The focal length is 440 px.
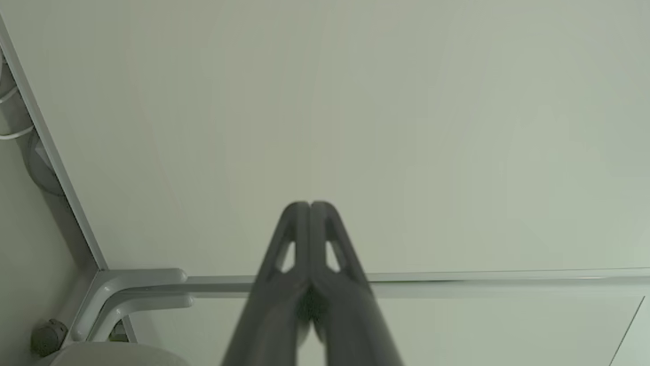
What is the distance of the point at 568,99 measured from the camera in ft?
2.267

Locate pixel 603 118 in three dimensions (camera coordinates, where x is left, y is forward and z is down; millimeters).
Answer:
(-458, 708, -106)

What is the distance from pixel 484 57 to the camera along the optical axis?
0.655 m

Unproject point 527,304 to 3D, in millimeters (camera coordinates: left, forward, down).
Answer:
(-440, 935, 263)

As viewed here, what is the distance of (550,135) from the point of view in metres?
0.726

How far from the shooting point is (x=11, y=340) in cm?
72.4

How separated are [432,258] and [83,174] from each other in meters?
0.689

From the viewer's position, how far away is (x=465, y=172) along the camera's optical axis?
0.772 metres

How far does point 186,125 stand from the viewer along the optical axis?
721mm

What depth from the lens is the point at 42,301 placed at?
0.811 metres

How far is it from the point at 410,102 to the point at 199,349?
31.76 inches

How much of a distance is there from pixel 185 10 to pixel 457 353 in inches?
37.00

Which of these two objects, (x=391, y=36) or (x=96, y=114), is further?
(x=96, y=114)

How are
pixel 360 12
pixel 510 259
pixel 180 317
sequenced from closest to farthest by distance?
pixel 360 12
pixel 510 259
pixel 180 317

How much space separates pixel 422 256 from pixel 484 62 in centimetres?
40.7

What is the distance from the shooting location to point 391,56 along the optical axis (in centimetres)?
65.7

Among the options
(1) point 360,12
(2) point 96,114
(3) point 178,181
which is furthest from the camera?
(3) point 178,181

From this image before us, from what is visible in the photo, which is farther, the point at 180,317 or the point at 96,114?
the point at 180,317

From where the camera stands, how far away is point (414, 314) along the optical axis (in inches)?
38.34

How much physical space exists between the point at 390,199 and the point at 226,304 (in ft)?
1.499

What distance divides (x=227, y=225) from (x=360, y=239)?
26.1 cm

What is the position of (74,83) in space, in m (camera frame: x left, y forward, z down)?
(0.395, 0.677, -0.158)

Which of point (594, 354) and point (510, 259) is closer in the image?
point (510, 259)
